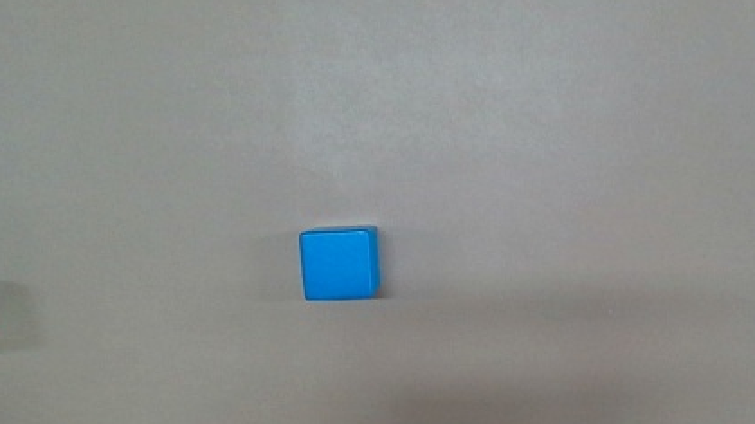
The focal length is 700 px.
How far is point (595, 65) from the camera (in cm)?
52.2
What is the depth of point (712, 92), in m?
0.526
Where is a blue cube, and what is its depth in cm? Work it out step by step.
Position in the image: (341, 255)
Edges: (301, 266), (378, 261)
Apparent size = √((378 − 301)² + (266 − 261)²) = 77 px
Real size ≈ 5.6 cm
Depth = focal length × real size / apparent size = 700 × 5.6 / 77 = 50.9 cm
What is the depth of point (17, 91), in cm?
52.0
